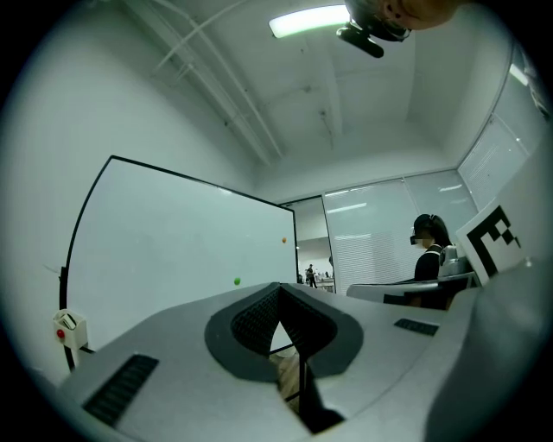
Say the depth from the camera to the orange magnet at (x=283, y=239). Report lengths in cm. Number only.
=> 81.1
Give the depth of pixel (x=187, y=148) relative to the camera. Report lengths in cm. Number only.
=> 113.1
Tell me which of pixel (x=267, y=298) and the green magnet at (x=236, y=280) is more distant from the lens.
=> green magnet at (x=236, y=280)
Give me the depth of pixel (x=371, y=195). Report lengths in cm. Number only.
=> 160.6
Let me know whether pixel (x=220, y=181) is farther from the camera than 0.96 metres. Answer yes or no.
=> yes
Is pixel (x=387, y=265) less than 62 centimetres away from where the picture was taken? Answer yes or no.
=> no
